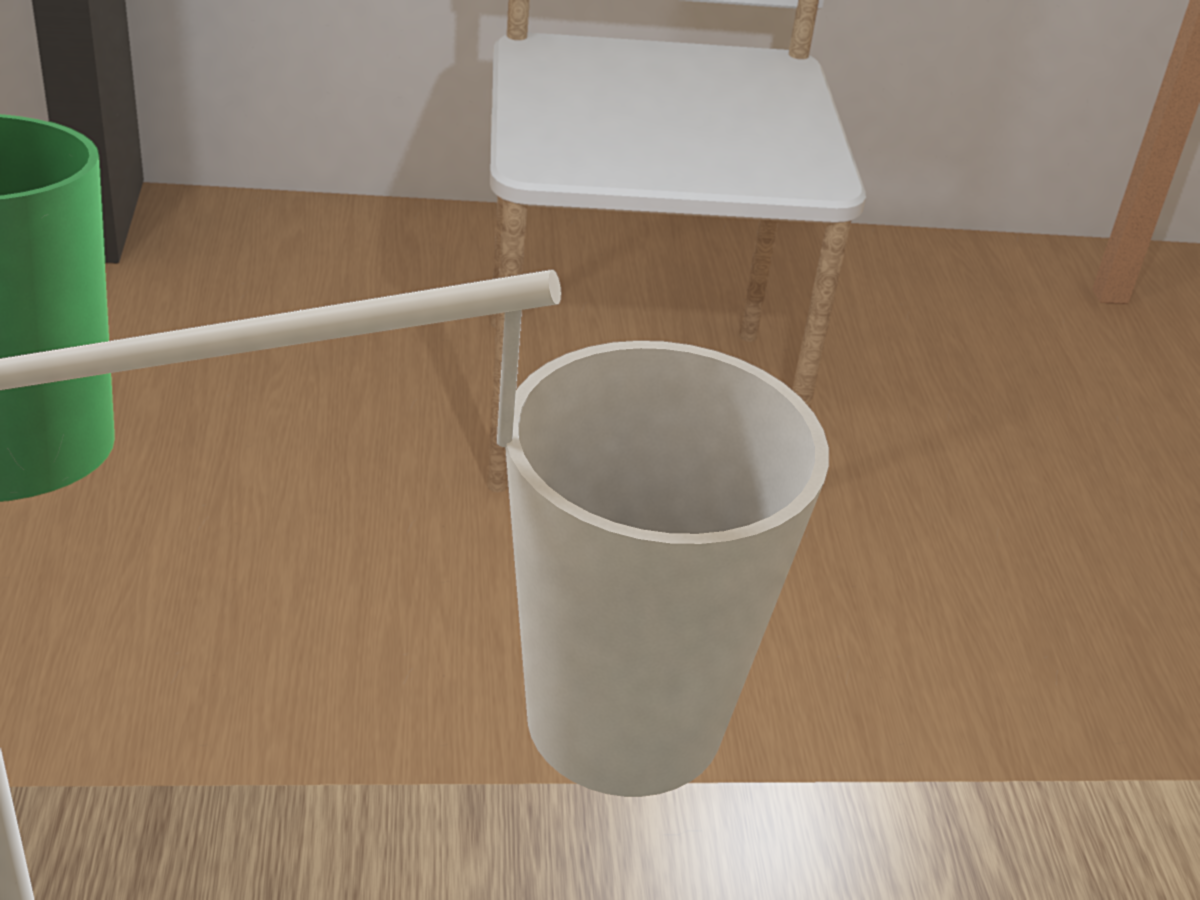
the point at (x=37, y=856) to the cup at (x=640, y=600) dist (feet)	1.7
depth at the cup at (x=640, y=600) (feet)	1.1
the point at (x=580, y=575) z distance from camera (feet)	1.1
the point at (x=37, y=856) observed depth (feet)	2.4
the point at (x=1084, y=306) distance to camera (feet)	8.4
